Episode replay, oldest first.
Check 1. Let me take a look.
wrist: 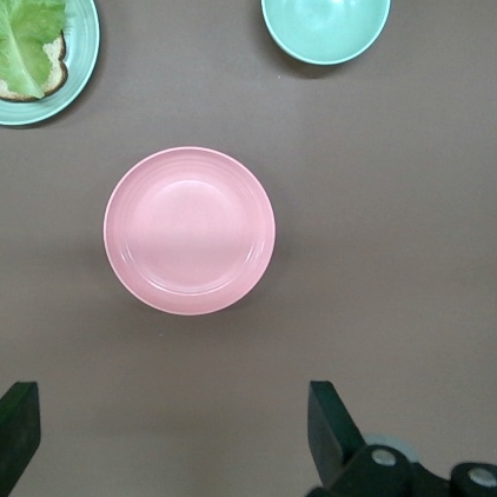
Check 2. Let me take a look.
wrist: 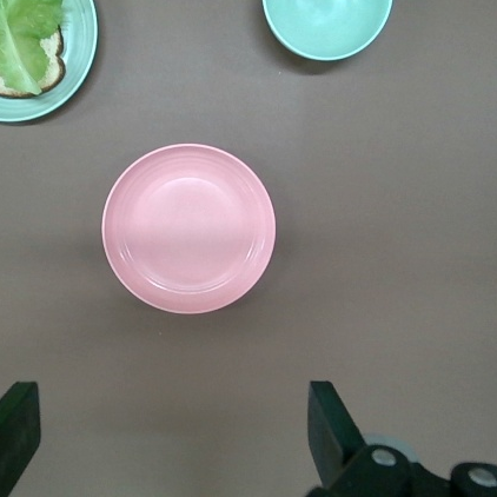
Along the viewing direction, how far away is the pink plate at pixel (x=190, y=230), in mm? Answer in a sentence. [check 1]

The pink plate at pixel (x=190, y=230) has a depth from the camera of 552 millimetres.

